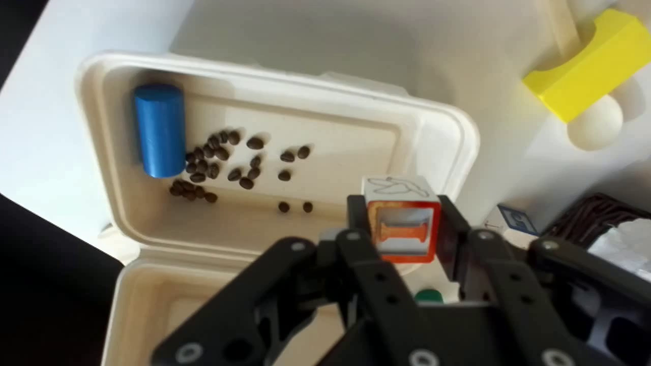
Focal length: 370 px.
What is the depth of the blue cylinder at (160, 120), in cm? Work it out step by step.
True span: about 6.5 cm
Opposite edges: (157, 84), (165, 177)
Span in pixels = sqrt((165 - 157)^2 + (177 - 84)^2) = 93 px
Distance = focal length * true span / span in pixels = 370 * 6.5 / 93 = 25.9 cm
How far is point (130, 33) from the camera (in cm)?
24.1
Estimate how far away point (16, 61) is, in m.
0.265
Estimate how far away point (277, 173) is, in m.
0.293
